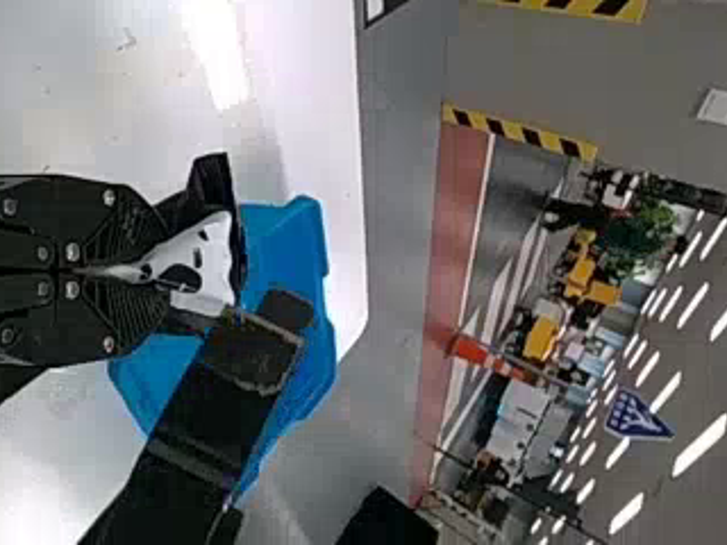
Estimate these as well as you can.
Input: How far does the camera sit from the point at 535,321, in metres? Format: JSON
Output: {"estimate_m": 8.593}
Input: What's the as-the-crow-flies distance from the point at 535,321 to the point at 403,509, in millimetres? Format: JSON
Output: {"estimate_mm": 4913}
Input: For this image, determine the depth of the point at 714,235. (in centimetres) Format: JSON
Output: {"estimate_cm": 796.3}
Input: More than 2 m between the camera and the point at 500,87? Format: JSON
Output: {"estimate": true}
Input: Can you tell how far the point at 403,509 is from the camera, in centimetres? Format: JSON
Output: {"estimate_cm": 461.1}
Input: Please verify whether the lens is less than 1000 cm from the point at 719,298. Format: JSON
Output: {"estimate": true}
